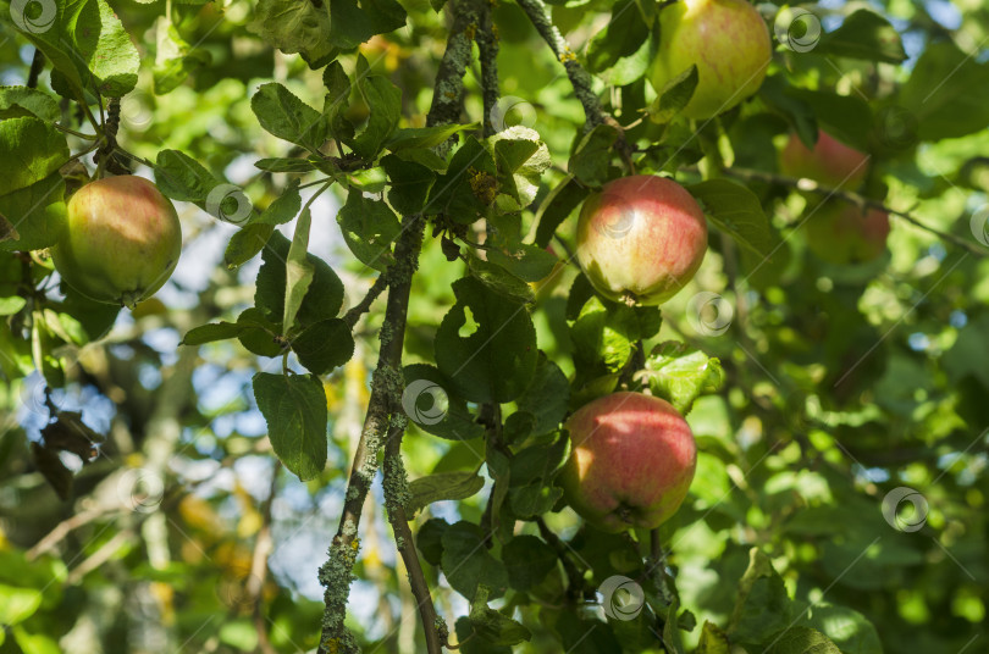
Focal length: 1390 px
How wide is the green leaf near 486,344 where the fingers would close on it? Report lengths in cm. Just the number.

5.2

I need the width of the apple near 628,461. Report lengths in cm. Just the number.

7.3

